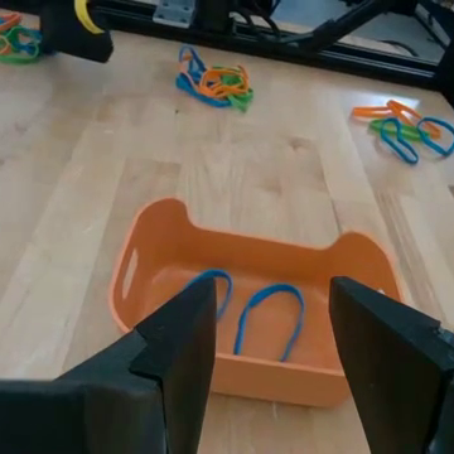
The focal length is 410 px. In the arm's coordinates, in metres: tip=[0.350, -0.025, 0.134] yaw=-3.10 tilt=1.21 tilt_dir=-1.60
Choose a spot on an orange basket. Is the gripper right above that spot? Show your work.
Orange basket: at (173, 250)
Spot straight below the gripper: below the image
Error right in the image ≈ -0.032 m
Error up in the image ≈ 0.126 m
Image right, in the arm's axes = (cos(yaw), sin(yaw)) = (cos(-3.10), sin(-3.10)) = (-0.999, -0.042)
Image up, in the arm's axes = (-sin(yaw), cos(yaw)) = (0.042, -0.999)
Move = error right × image right + error up × image up = -0.032 × (-0.999, -0.042) + 0.126 × (0.042, -0.999) = (0.037, -0.125) m
New position = tip + move = (0.350, -0.025) + (0.037, -0.125) = (0.387, -0.150) m
Length of the move = √(0.037² + (-0.125)²) = 0.130 m
Lined up (within 0.02 m)? 0.130 ≥ 0.02, so no
